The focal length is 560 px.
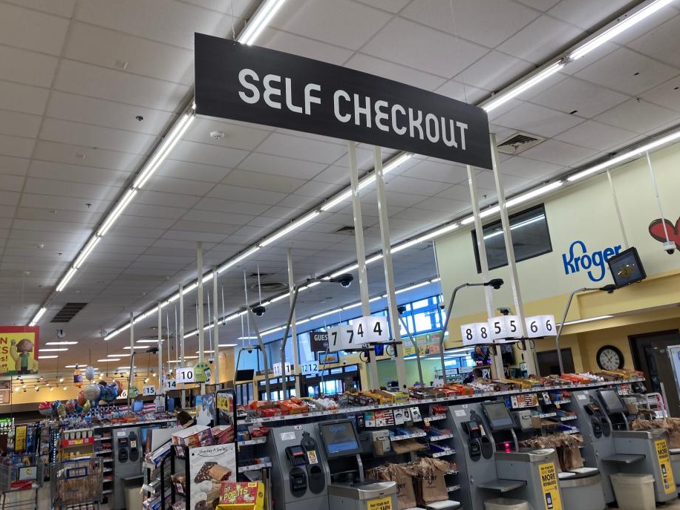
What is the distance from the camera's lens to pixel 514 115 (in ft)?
25.3

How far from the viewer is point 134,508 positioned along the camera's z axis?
26.7ft

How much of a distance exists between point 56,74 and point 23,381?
115 ft

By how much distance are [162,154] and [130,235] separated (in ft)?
13.2

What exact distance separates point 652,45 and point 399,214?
587cm

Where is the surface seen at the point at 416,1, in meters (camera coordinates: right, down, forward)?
(0.72, -2.39, 5.29)

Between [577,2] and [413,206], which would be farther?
[413,206]

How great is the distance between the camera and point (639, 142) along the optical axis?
903 cm

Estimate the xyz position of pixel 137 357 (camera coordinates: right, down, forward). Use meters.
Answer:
(-12.06, 6.11, 33.47)

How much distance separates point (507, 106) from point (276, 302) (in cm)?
1321

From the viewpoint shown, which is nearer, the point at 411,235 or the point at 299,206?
the point at 299,206

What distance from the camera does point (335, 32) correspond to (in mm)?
5619

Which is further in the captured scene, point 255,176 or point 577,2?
point 255,176

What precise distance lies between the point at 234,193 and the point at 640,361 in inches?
317

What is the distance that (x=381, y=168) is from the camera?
7789 millimetres

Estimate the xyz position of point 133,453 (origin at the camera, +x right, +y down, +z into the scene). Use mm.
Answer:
(-3159, 3039, 8588)

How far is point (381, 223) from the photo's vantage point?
774 centimetres

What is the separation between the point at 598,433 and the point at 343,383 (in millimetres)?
13282

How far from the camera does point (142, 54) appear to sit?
5642 mm

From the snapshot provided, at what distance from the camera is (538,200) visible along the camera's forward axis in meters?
11.2

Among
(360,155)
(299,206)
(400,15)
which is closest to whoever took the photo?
(400,15)

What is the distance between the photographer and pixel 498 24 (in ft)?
18.9

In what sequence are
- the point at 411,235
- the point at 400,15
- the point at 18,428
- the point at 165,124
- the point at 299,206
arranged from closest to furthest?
the point at 400,15 → the point at 165,124 → the point at 299,206 → the point at 411,235 → the point at 18,428
